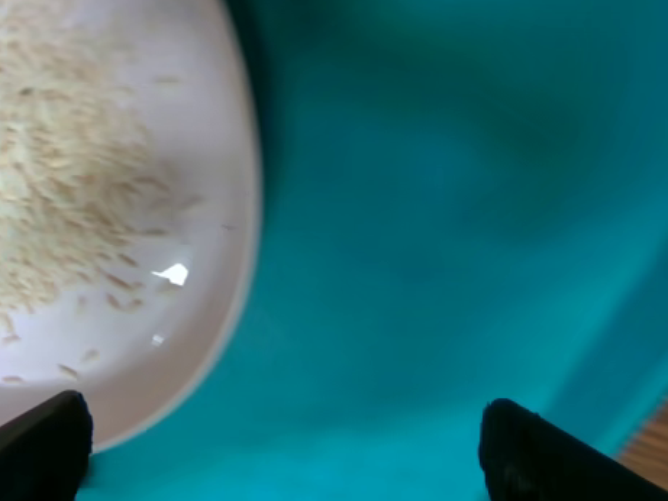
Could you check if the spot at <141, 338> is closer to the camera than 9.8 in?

yes

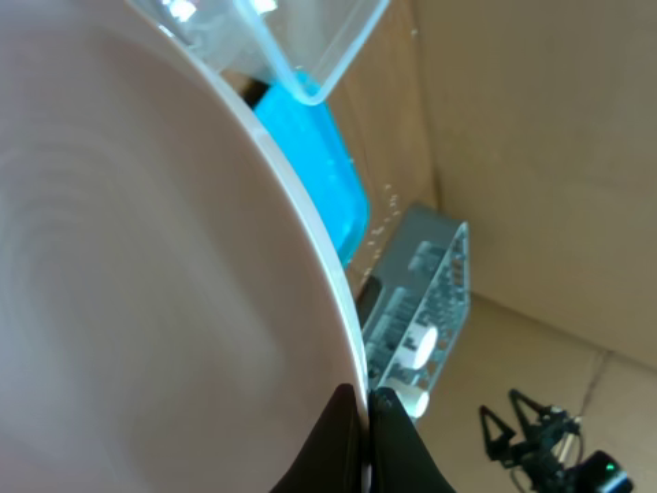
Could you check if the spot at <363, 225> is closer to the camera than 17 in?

no

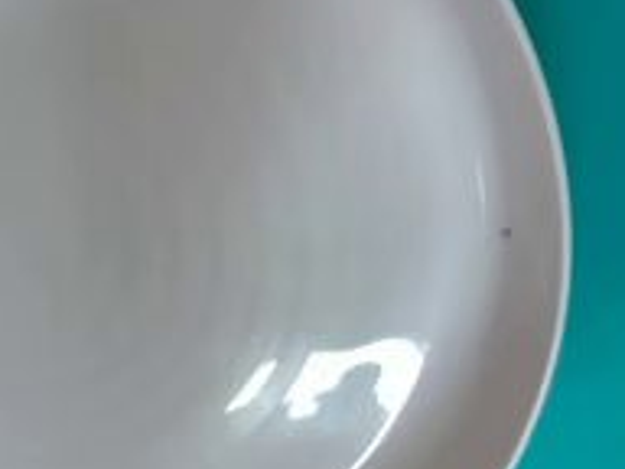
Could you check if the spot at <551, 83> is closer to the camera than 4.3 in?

no

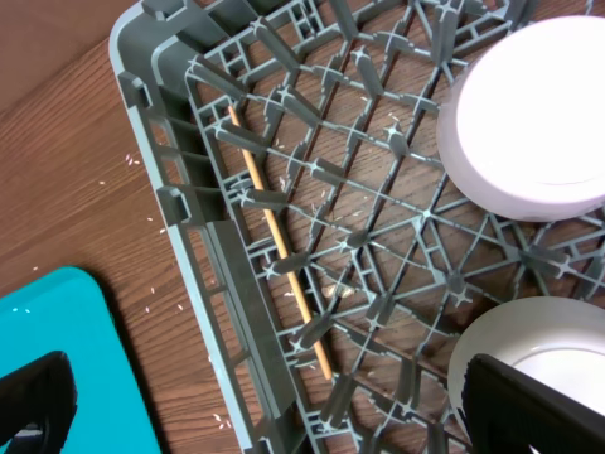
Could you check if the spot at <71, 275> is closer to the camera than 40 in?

yes

